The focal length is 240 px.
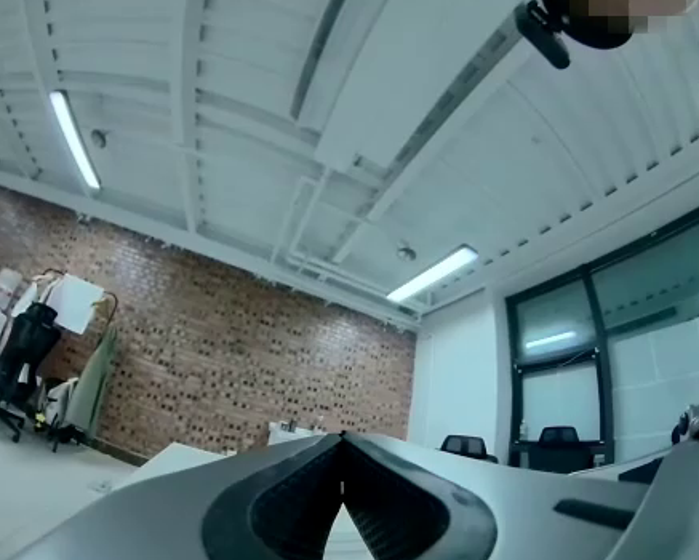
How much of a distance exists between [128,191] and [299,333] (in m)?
2.890

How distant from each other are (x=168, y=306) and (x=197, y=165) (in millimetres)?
1505

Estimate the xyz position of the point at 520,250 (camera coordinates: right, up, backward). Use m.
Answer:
(1.835, 0.359, -2.357)

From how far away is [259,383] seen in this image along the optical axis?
233.1 centimetres

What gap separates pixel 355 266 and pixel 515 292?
1.984m

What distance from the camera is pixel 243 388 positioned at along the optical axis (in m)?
2.237

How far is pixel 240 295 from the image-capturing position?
2666mm

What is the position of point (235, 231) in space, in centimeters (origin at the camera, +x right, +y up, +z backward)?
(-143.2, 64.9, -292.1)

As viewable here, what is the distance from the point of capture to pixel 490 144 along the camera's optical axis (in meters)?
1.579

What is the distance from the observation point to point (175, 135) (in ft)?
5.314

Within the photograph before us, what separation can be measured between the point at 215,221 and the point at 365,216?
190.4cm

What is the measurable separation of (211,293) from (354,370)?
1930 millimetres

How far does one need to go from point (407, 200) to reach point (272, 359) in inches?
83.67

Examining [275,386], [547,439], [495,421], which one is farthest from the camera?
[275,386]

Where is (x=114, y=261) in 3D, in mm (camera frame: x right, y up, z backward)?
(-2706, 303, -2149)

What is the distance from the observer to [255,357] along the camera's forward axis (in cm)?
242.6

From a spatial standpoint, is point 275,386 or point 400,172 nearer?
point 400,172

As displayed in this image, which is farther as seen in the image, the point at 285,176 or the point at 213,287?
the point at 213,287

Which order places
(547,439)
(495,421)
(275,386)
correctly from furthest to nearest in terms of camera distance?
(275,386) → (495,421) → (547,439)

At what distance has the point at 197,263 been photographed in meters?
2.602

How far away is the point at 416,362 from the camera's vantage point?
3.243m

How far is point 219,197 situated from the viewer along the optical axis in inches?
96.23

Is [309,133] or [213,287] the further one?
[213,287]
